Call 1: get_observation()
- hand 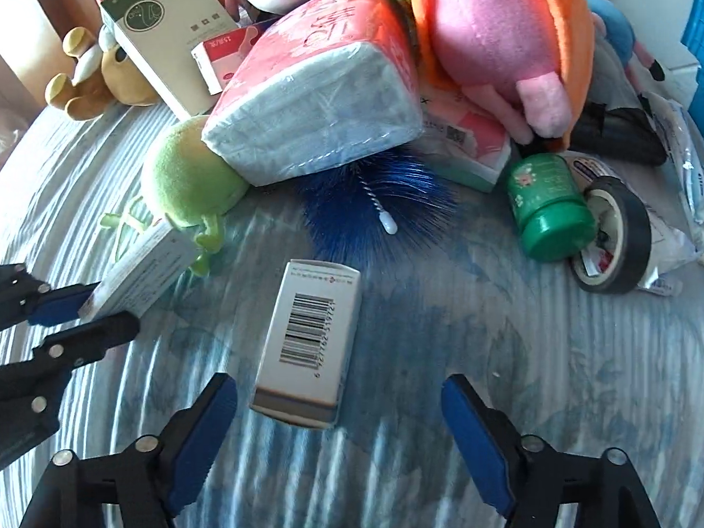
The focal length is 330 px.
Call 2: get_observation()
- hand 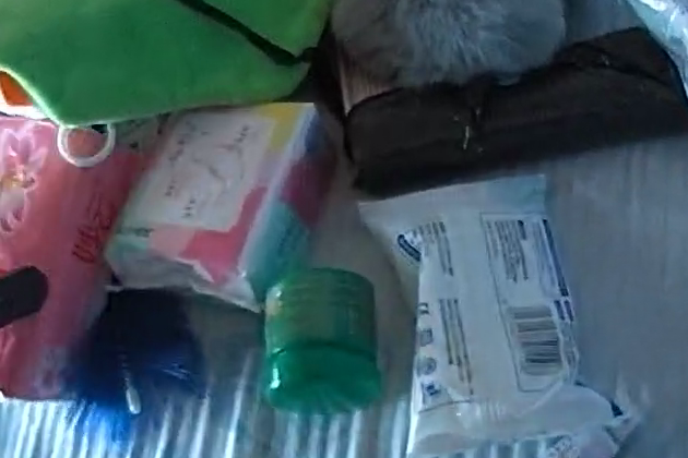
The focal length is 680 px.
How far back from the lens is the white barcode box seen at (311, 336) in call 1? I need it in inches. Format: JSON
{"result_in": 4.4}
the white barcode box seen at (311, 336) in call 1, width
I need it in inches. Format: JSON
{"result_in": 1.2}
